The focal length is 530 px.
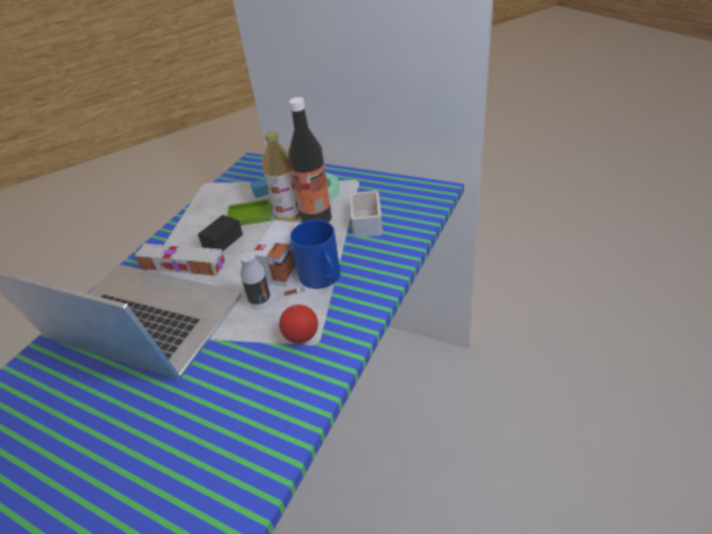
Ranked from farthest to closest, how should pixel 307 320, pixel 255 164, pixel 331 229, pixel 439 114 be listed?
pixel 255 164 → pixel 439 114 → pixel 331 229 → pixel 307 320

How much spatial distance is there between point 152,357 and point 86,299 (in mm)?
158

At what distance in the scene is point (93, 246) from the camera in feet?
8.497

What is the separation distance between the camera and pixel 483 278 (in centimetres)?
216.1

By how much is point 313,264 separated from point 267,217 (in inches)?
11.72

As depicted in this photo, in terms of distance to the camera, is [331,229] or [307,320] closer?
[307,320]

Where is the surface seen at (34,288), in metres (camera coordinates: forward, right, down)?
(0.864, -0.546, 0.037)

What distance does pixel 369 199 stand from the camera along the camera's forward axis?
1.278m

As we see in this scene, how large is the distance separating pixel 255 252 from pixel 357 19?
2.136ft

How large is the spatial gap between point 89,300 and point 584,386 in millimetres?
1506

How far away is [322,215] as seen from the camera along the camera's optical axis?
4.107 ft

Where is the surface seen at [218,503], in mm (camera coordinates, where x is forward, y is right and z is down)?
(770, -202, 348)

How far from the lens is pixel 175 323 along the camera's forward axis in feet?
3.424

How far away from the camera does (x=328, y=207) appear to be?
125.9 centimetres

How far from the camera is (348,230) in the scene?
124.8cm

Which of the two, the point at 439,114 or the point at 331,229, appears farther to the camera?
the point at 439,114

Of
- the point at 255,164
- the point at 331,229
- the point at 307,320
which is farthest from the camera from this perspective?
the point at 255,164

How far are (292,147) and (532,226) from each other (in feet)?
5.003

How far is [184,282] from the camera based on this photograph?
44.88 inches

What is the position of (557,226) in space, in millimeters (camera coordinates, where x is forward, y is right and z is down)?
(2365, 858, -175)

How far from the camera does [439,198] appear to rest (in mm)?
1309

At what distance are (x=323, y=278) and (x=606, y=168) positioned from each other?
207.3 centimetres

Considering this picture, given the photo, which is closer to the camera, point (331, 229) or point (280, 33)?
point (331, 229)
